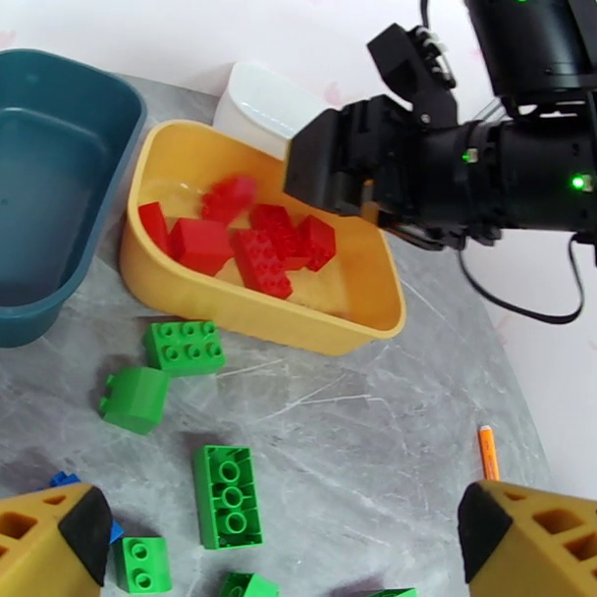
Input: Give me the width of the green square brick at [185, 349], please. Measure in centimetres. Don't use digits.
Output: four centimetres
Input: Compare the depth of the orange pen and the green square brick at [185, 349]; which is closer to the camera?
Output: the green square brick
